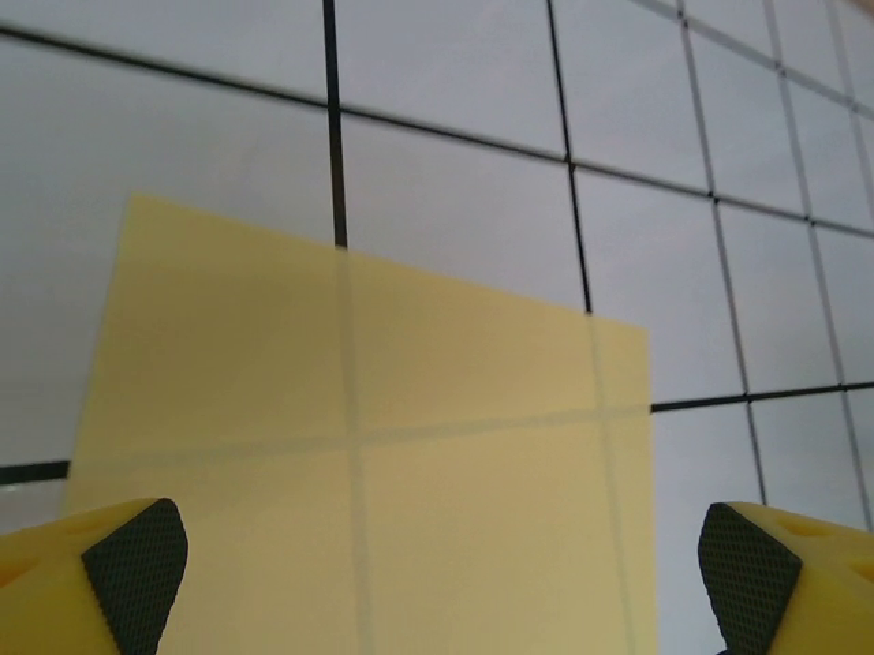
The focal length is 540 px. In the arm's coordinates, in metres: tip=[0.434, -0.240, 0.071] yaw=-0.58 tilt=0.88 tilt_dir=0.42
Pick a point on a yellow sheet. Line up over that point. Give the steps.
Yellow sheet: at (399, 453)
Spot straight below the gripper: (320, 506)
Offset right in the picture ≈ 0.023 m
Offset up in the picture ≈ 0.014 m
Picture right, in the arm's axes = (cos(yaw), sin(yaw)) = (cos(-0.58), sin(-0.58)) = (0.836, -0.548)
Picture up, in the arm's axes = (-sin(yaw), cos(yaw)) = (0.548, 0.836)
Move = offset right × picture right + offset up × picture up = 0.023 × (0.836, -0.548) + 0.014 × (0.548, 0.836) = (0.027, -0.001) m
Target = tip + move = (0.434, -0.240) + (0.027, -0.001) = (0.461, -0.241) m
Length of the move = √(0.027² + (-0.001)²) = 0.027 m
Already lined up (within 0.02 m)? 0.027 ≥ 0.02, so no
